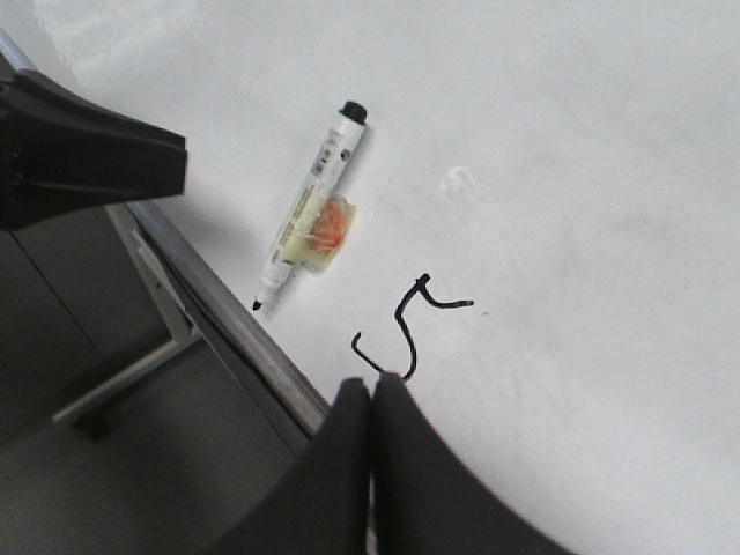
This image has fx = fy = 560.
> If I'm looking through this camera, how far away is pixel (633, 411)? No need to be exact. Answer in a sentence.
Relative to the camera, pixel (633, 411) sits at a depth of 23 centimetres.
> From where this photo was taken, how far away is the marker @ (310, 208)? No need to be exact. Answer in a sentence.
The range from the camera to the marker @ (310, 208) is 30 centimetres.
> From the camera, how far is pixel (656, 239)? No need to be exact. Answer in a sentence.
Pixel (656, 239) appears at a camera distance of 23 centimetres.
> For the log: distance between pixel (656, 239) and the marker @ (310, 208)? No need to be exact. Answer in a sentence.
Taking depth into account, pixel (656, 239) and the marker @ (310, 208) are 17 centimetres apart.
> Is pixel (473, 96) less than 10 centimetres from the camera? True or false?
false
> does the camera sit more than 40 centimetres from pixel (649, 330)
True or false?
false
